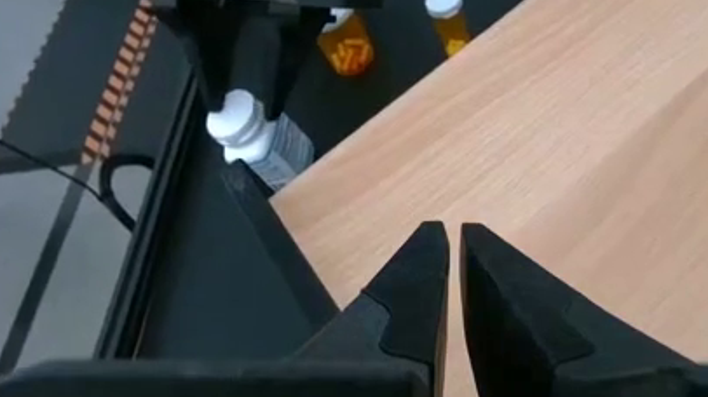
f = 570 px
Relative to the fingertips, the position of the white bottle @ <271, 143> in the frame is higher.
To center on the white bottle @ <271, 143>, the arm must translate left.
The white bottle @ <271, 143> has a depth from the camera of 39 cm.
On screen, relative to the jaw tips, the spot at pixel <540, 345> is lower.
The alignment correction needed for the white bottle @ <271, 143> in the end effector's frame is 10 cm to the left and 7 cm down.
